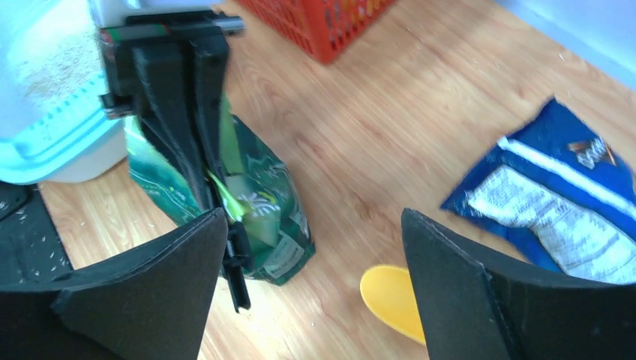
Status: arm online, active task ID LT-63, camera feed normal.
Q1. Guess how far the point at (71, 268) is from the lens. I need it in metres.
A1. That's 0.451 m.

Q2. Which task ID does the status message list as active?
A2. LT-63

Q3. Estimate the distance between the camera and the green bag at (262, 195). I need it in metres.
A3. About 0.292 m from the camera.

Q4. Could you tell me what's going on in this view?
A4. Two dark gripper fingers reach in from the bottom over a wooden surface, with a black jointed object and a shiny green packet near the left one. A yellow rounded object and a blue item with a pale section lie to the right. A red basket and a light blue container are partly visible toward the top and left.

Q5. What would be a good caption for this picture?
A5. A robot gripper hovers over a wooden surface scattered with colorful household items.

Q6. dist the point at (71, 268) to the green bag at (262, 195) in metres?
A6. Roughly 0.355 m in a straight line.

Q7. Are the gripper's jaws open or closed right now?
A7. Open

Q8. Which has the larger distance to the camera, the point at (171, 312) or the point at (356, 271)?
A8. The point at (356, 271) is more distant.

